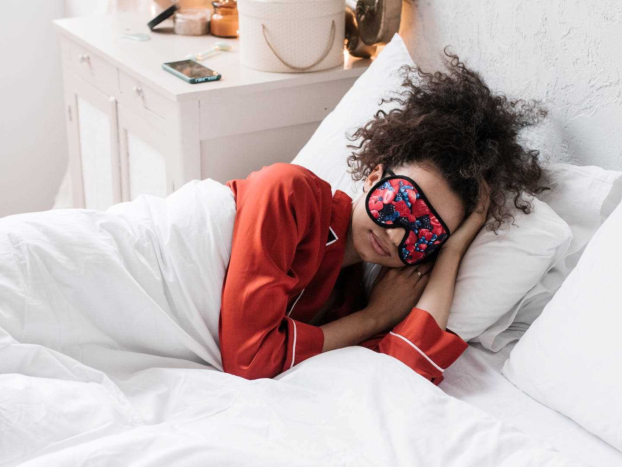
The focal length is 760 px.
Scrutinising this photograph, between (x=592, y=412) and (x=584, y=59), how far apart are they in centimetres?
65

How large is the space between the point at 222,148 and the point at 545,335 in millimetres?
932

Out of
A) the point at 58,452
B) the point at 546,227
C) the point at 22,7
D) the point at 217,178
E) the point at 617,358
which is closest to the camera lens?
the point at 58,452

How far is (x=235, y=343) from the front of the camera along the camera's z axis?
122cm

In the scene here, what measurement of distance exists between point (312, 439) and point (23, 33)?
7.18ft

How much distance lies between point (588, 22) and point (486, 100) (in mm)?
226

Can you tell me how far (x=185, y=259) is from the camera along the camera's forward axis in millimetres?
1239

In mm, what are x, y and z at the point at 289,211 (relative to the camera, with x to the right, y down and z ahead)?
(-37, -36, 1268)

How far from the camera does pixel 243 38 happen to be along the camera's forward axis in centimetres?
187

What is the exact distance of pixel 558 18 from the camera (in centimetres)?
144

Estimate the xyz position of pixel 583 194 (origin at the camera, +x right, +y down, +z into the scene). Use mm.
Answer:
(471, -67, 1334)

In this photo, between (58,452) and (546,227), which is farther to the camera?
(546,227)

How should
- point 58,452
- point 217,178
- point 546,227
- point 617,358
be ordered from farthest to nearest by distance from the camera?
point 217,178
point 546,227
point 617,358
point 58,452

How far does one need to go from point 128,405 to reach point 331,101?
109 centimetres

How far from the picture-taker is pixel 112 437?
88 cm

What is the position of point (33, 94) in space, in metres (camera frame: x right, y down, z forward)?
(-1.02, -0.51, 2.77)

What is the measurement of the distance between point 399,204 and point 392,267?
16cm

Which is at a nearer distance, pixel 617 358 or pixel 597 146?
pixel 617 358

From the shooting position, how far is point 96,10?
2617mm

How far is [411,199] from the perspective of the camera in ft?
4.12

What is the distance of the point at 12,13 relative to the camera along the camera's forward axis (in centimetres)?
264

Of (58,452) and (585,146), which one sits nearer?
(58,452)

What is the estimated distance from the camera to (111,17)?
2.30 meters
